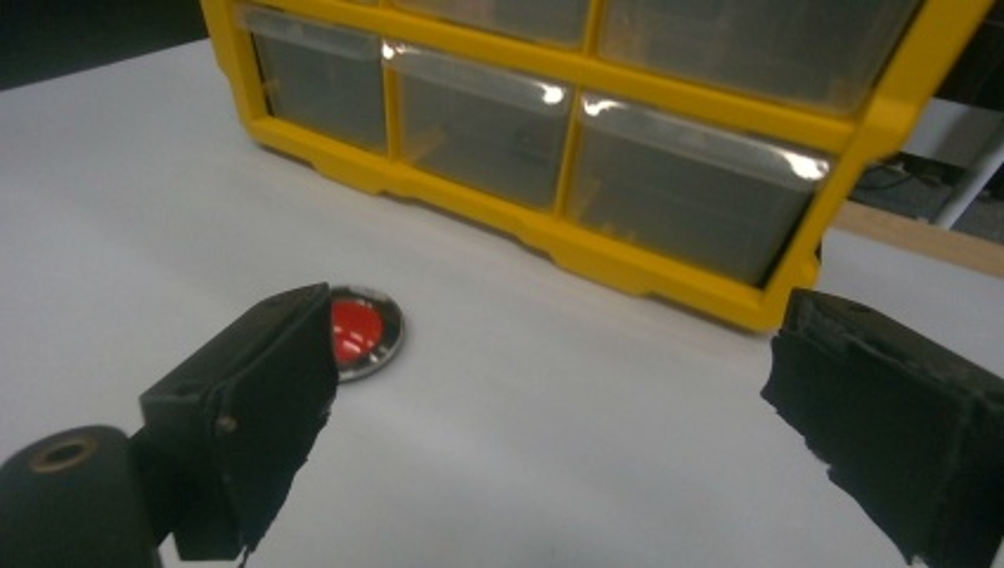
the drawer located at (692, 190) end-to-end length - 11.1 centimetres
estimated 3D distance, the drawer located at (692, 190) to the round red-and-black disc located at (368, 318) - 17.7 centimetres
